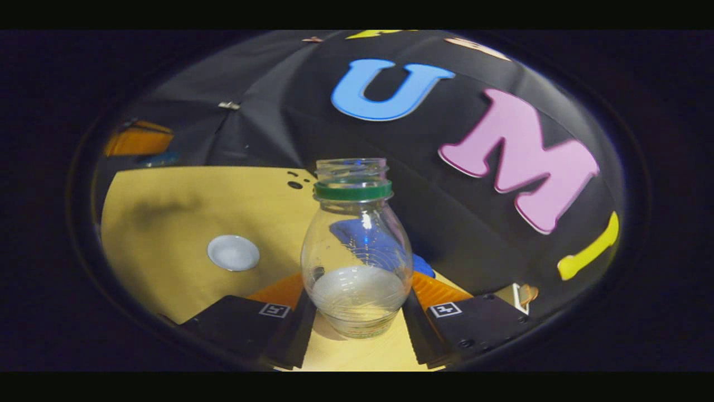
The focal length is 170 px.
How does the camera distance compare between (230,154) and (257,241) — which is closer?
(257,241)

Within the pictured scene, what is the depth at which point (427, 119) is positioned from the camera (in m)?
0.31

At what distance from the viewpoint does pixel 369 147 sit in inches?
17.19

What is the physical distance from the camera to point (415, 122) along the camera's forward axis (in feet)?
1.07

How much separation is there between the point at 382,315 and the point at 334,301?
33 mm

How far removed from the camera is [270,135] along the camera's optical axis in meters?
0.55

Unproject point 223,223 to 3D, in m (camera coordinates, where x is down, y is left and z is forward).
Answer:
(0.023, 0.297, 0.279)

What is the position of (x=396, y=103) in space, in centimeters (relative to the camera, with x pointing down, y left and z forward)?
(-31.6, -9.9, 32.1)

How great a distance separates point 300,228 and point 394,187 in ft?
0.90

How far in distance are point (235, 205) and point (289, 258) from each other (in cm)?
22.2

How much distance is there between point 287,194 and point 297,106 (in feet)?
1.20

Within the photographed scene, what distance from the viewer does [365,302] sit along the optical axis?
0.273 feet

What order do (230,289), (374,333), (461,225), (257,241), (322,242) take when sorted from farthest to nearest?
(461,225), (257,241), (230,289), (374,333), (322,242)

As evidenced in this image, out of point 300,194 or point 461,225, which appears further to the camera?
point 300,194

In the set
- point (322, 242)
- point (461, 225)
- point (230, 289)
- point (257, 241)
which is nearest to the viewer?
point (322, 242)

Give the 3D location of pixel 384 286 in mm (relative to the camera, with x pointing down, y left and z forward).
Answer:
(45, -15, 85)

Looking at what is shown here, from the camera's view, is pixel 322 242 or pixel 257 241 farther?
pixel 257 241

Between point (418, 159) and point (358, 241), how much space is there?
0.36 metres

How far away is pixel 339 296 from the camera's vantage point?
8.4 cm

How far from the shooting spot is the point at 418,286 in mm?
106

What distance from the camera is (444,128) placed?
29.4cm

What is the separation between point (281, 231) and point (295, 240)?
4.0 centimetres

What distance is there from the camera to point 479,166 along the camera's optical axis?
0.924 ft
